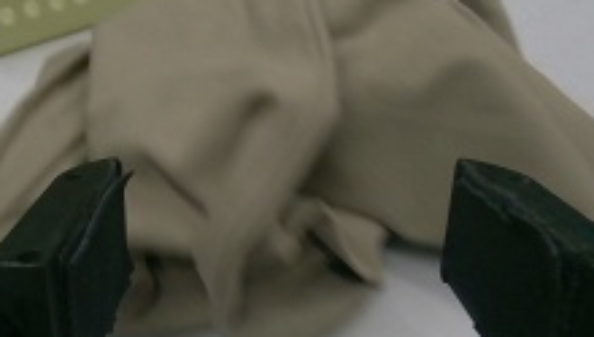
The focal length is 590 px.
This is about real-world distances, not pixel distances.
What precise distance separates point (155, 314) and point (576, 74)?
0.844 feet

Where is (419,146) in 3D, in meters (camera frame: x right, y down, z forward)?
(0.040, -0.007, 0.199)

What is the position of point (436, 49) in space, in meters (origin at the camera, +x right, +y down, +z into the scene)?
(0.044, -0.038, 0.195)

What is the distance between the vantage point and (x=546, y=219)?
3.17 inches

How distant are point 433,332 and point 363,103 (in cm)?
7.5

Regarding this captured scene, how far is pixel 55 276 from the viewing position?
68 millimetres

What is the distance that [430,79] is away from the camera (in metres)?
0.19

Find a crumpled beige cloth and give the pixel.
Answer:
(303, 103)

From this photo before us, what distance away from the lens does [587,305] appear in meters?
0.07

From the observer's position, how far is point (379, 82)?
19.5 cm

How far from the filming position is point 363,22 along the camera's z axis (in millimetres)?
204

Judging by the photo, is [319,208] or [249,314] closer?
[249,314]

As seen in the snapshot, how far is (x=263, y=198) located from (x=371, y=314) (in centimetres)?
5.3

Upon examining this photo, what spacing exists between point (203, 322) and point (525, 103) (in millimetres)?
123

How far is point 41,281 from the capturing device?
0.07m

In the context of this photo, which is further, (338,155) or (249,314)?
(338,155)

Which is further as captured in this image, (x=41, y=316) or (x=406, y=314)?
(x=406, y=314)

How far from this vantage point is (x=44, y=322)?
67 mm
